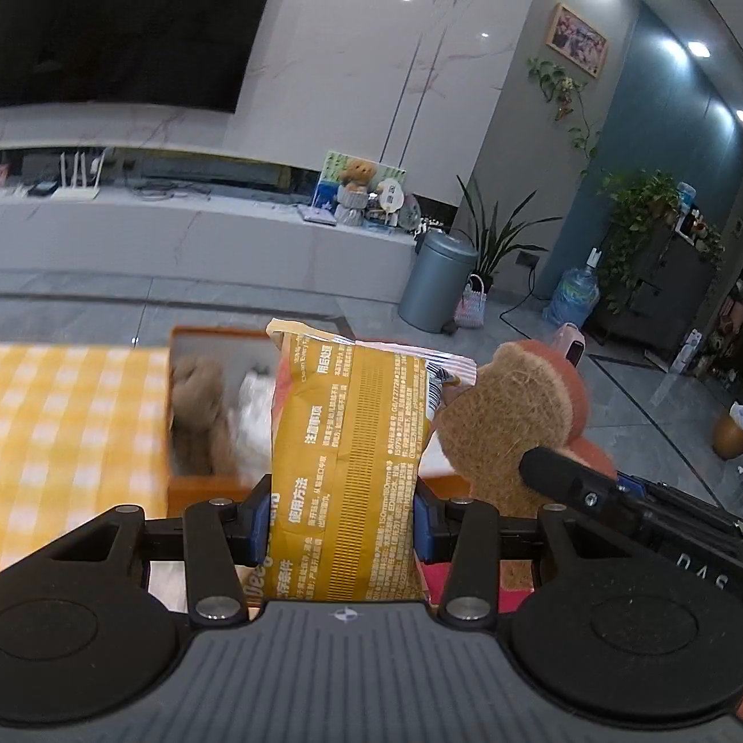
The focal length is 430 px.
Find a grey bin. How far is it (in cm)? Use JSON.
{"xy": [437, 280], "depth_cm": 169.9}
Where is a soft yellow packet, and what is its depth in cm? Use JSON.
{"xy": [346, 457], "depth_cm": 12.9}
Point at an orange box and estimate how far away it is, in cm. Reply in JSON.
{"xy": [206, 486], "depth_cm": 28.2}
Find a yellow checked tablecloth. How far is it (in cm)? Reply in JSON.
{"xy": [0, 434], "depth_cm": 36.4}
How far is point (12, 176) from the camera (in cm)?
130.8
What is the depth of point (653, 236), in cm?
202.2
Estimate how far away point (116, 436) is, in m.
0.422
